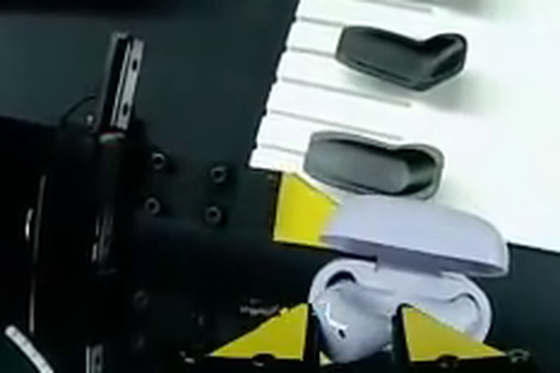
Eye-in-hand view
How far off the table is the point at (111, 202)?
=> 138 mm
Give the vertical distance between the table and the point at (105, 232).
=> 136 mm
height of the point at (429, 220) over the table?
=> 149 mm
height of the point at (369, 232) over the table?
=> 150 mm
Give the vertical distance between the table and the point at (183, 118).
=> 0 mm
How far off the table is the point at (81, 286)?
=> 136 mm
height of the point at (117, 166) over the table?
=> 140 mm
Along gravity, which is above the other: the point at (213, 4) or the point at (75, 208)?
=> the point at (75, 208)
